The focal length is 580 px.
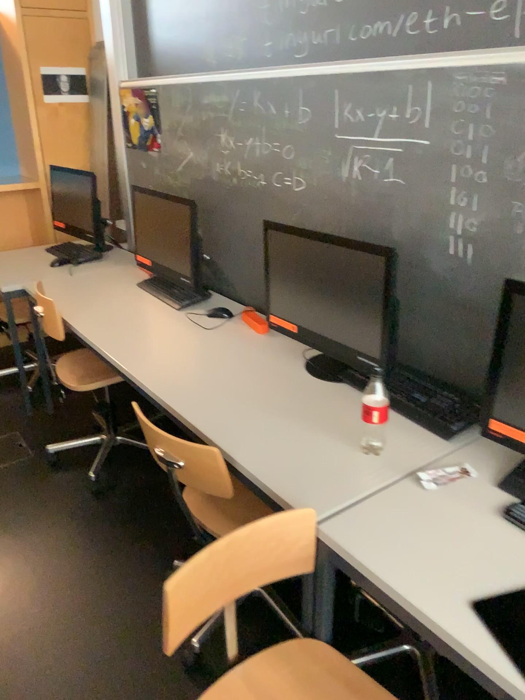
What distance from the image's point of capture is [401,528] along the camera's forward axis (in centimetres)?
122

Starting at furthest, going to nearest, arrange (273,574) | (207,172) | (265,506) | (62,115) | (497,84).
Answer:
(62,115)
(207,172)
(265,506)
(497,84)
(273,574)

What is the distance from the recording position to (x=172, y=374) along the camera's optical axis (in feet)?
6.30

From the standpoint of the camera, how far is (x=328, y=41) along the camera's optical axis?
78.8 inches

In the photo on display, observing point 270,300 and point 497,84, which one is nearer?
point 497,84

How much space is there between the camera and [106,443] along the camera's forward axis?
2.79m

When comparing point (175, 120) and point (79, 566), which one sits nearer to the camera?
point (79, 566)

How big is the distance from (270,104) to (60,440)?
6.16 feet

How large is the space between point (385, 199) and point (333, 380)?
0.59 metres

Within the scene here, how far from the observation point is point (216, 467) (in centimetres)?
153

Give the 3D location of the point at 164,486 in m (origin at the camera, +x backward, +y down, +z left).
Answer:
(-2.52, 0.63, 0.42)

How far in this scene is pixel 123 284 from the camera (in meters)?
2.87

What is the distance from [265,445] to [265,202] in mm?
1146

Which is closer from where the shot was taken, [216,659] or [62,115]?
[216,659]

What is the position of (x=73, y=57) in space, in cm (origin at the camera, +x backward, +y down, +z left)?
(-372, -182, 120)

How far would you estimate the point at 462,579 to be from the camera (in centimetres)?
108

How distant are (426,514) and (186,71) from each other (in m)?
2.32

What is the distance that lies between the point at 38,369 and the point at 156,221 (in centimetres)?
126

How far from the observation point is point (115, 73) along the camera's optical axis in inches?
140

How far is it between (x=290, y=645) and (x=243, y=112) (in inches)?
73.6

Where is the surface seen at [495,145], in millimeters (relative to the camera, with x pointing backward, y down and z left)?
(-1454, -494, -584)

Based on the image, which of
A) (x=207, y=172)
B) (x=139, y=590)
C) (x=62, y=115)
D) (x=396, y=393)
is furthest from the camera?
(x=62, y=115)

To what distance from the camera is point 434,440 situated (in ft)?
5.07
